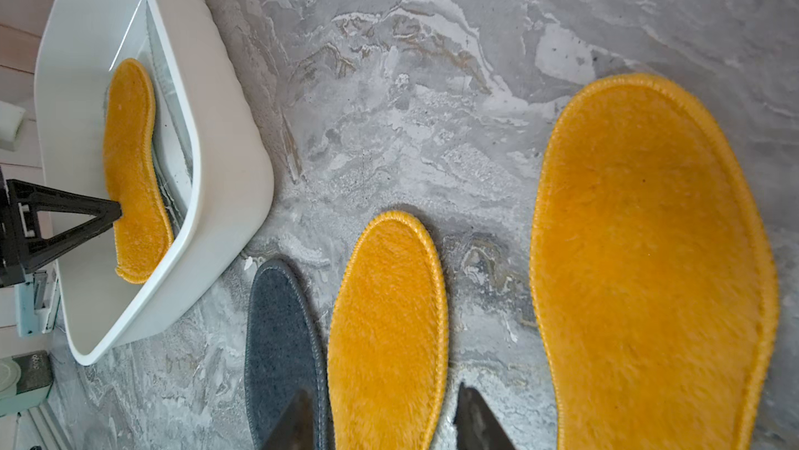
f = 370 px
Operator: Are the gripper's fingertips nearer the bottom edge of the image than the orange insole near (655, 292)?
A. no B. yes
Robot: B.
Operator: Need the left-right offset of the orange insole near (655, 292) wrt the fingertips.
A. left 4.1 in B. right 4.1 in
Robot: B.
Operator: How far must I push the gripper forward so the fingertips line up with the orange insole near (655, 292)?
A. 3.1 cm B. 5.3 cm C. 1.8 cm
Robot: B.
